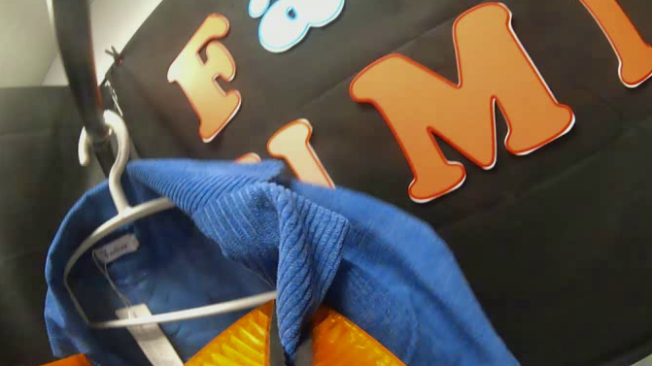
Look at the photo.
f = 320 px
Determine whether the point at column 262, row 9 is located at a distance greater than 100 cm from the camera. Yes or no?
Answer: No
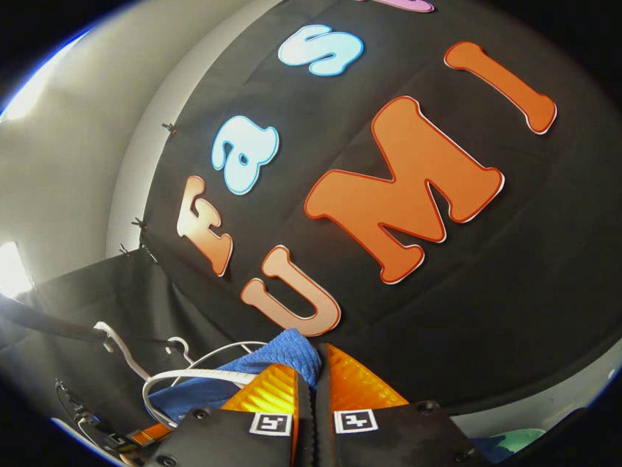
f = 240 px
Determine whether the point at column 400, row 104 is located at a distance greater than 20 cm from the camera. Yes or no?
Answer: Yes
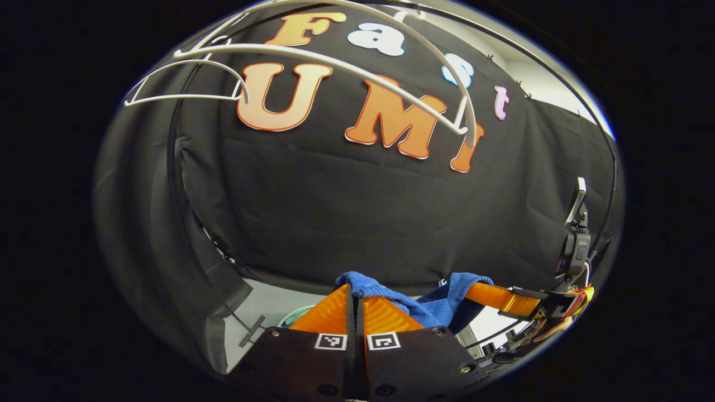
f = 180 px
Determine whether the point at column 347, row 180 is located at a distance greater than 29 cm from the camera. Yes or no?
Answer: Yes
